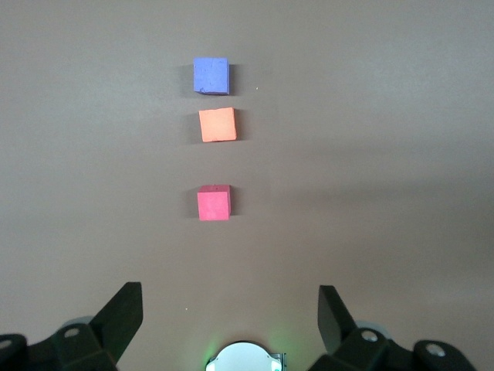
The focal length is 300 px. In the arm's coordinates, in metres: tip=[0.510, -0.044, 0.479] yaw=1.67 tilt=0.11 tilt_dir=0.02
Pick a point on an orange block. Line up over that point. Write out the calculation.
Orange block: at (217, 121)
Going straight down, the gripper lands at: (246, 173)
Error right in the picture ≈ -0.051 m
Error up in the picture ≈ 0.109 m
Picture right, in the arm's axes = (cos(yaw), sin(yaw)) = (cos(1.67), sin(1.67)) = (-0.099, 0.995)
Picture up, in the arm's axes = (-sin(yaw), cos(yaw)) = (-0.995, -0.099)
Move = error right × picture right + error up × picture up = -0.051 × (-0.099, 0.995) + 0.109 × (-0.995, -0.099) = (-0.103, -0.062) m
New position = tip + move = (0.510, -0.044) + (-0.103, -0.062) = (0.407, -0.106) m
Distance to move = √((-0.103)² + (-0.062)²) = 0.120 m
Lined up to begin with (within 0.02 m)? 0.120 ≥ 0.02, so no
